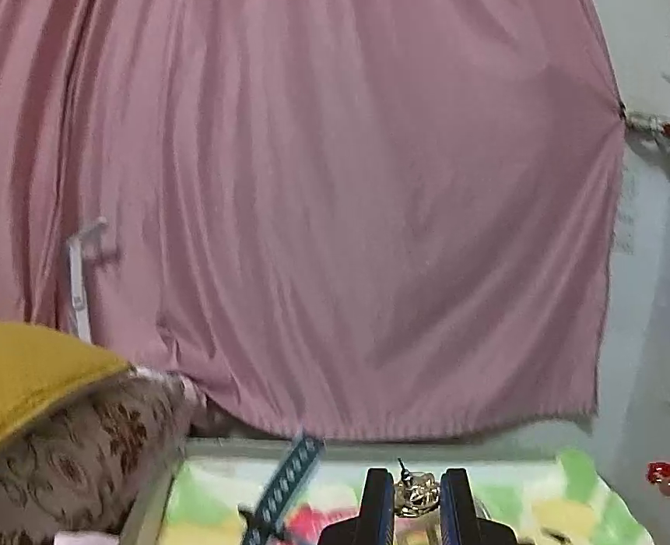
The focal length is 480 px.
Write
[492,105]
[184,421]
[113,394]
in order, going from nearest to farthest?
[113,394] → [184,421] → [492,105]

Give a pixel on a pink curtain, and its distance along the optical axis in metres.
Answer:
(268, 171), 1.261 metres

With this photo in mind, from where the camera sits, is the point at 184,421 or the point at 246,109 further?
the point at 246,109

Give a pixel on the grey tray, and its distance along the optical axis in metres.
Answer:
(128, 537), 0.224 metres

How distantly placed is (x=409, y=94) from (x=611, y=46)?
2.236ft

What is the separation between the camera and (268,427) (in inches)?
50.35

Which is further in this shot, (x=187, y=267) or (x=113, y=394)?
(x=187, y=267)

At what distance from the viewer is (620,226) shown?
1279mm

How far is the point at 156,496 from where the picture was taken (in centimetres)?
29.0

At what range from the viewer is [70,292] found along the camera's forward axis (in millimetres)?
1223

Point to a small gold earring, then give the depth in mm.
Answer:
[417, 494], 132 mm

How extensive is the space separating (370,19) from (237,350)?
0.984 meters

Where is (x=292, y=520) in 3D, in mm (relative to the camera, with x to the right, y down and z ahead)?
(-35, 173, 307)

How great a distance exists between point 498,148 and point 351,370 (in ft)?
2.409

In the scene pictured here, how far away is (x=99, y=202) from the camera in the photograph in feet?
4.162

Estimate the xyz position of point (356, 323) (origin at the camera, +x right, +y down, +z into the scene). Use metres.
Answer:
(0.057, 0.139, 1.300)

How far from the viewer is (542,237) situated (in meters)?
1.252

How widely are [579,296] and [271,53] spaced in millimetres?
1116

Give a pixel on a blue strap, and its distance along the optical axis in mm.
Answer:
(279, 494), 206 mm

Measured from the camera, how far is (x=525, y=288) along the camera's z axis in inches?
50.06

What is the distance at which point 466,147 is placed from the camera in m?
1.224
